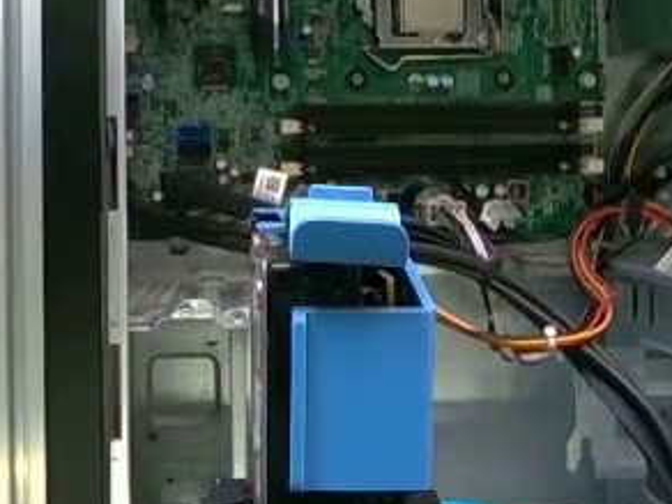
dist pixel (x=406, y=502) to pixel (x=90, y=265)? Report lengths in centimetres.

18.1 cm.

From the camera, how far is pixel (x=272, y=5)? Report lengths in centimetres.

37.9 cm.

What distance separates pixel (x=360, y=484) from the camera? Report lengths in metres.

0.130 m.

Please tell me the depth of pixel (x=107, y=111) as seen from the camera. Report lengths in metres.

0.294 m.

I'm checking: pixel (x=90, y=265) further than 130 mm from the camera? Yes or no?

Yes.

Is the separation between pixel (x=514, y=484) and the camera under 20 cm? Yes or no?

No.

